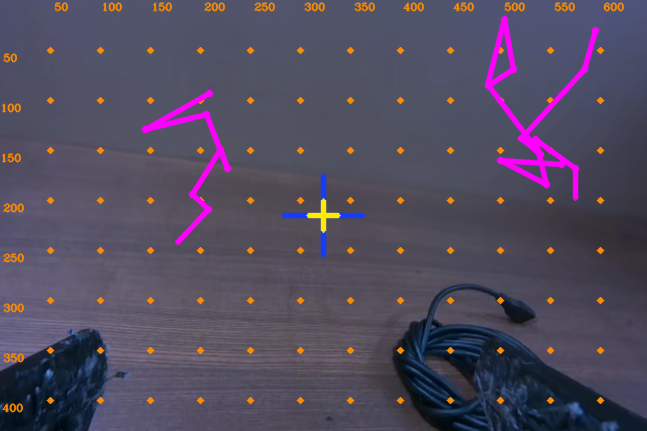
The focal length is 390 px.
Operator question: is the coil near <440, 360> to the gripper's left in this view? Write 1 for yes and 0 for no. 0
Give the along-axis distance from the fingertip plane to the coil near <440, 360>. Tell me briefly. Something like 17.9 cm.
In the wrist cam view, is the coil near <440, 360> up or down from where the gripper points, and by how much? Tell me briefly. 19.2 cm down relative to the gripper axis.
